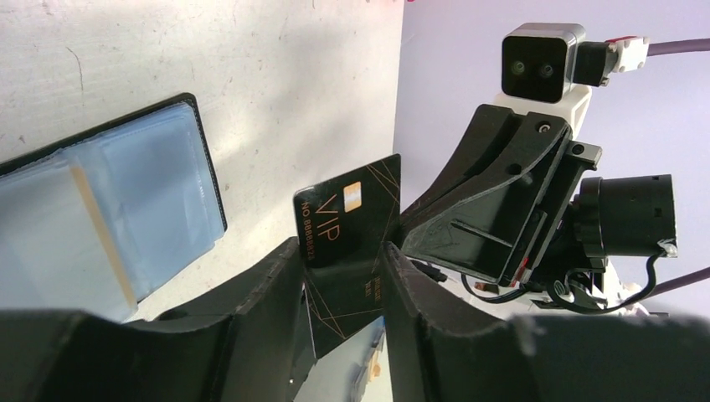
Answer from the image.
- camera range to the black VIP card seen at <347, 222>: 15.0 centimeters
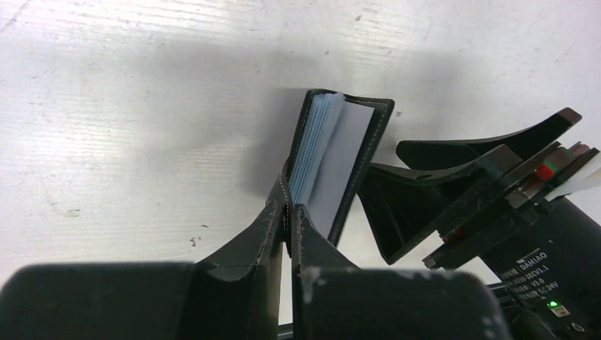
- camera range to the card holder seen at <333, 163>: 18.1 centimeters
